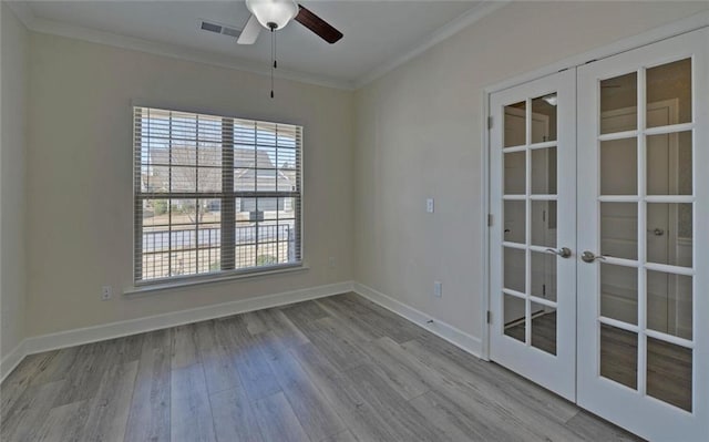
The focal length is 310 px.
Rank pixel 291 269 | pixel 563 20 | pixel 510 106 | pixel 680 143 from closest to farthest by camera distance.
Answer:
pixel 680 143 < pixel 563 20 < pixel 510 106 < pixel 291 269

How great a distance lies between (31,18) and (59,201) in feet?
4.96

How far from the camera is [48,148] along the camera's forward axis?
2.72m

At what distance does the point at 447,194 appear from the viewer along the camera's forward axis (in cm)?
293

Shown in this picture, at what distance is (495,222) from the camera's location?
8.18ft

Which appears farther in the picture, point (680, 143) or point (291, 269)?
point (291, 269)

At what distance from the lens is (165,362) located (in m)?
2.54

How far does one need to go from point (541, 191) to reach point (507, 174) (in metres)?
0.30

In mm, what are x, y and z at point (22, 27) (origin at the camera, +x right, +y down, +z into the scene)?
(-2706, -1581, 2547)

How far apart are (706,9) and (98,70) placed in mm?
4295

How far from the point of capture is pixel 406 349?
2.75 m

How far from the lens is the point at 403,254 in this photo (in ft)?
11.6

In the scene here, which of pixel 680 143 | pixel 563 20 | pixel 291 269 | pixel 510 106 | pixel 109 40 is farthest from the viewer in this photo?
pixel 291 269

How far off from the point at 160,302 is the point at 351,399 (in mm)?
2304

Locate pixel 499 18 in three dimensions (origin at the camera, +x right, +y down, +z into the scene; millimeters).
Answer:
(1113, -1561, 2404)

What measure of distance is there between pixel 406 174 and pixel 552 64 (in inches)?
64.7

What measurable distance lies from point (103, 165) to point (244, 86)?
5.30 feet

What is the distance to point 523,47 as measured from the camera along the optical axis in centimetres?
226

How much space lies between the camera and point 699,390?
154cm

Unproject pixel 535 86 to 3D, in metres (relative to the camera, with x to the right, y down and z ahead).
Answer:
(1.28, -0.94, 2.20)

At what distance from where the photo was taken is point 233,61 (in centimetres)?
345

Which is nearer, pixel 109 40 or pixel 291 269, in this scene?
pixel 109 40

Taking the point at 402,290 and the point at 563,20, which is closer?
the point at 563,20
